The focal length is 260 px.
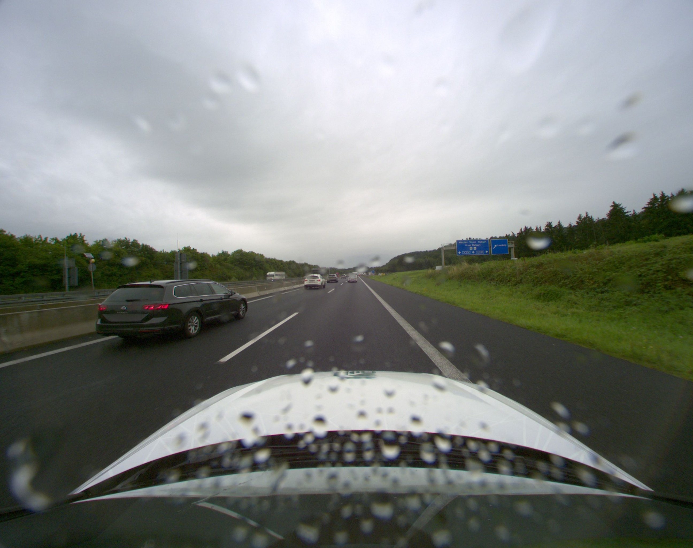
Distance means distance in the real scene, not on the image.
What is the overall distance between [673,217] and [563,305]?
95.5 m

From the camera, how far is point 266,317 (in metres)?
9.60

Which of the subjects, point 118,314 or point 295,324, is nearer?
point 118,314

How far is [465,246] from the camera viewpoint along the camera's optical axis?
68214mm

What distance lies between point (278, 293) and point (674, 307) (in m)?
20.7

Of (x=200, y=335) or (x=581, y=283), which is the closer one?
(x=200, y=335)

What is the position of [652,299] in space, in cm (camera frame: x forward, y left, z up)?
(789, -916, -80)

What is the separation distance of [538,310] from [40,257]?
2868 inches

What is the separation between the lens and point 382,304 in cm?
1297

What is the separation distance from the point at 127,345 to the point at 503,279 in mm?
18542

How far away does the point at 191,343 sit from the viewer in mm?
5991

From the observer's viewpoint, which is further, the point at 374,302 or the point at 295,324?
the point at 374,302

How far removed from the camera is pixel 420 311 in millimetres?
10345

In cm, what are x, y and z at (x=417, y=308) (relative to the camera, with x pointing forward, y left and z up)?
(1146, -291, -155)

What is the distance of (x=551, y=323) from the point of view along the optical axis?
7.09 m

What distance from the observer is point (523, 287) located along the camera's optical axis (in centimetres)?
1394

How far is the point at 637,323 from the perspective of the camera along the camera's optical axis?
270 inches

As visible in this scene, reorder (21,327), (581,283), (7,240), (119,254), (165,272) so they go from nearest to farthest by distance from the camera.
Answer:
(21,327) < (581,283) < (7,240) < (119,254) < (165,272)

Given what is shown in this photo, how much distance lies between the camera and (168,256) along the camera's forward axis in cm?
7412

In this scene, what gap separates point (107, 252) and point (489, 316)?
76681 mm

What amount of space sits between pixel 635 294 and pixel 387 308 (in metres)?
8.19

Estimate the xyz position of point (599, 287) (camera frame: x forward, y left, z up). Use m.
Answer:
(9.96, -9.54, -0.56)

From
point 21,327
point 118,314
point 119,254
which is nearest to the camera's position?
point 118,314
